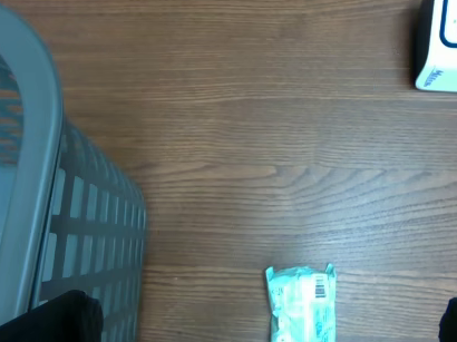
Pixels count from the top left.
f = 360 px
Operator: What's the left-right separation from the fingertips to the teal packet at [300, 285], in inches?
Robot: Right 1.4 in.
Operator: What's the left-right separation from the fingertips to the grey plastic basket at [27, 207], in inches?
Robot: Left 4.0 in.
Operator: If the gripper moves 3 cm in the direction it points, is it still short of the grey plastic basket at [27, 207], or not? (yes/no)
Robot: Yes.
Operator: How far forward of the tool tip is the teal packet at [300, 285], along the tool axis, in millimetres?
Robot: Around 235 mm.
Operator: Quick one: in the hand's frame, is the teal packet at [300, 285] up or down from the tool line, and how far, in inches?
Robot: Down 7.8 in.
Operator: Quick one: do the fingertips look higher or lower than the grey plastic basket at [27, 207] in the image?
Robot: Lower.
